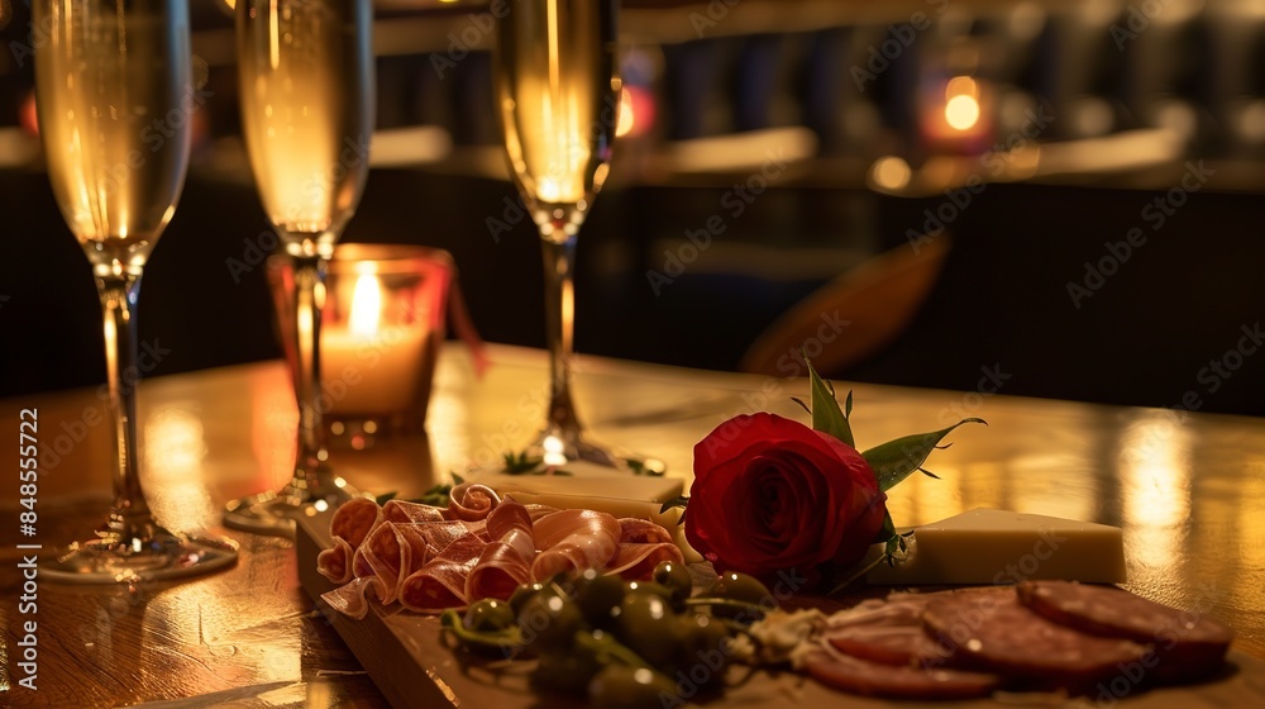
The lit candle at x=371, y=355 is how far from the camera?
About 1055mm.
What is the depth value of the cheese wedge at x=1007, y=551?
About 676mm.
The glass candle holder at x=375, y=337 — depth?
About 1062mm.
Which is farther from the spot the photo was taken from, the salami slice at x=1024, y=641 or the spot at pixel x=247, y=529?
The spot at pixel x=247, y=529.
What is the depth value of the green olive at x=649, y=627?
About 574mm.
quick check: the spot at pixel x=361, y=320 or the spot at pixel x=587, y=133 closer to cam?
The spot at pixel x=587, y=133.
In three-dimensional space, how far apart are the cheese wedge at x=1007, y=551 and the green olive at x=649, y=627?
About 151mm.
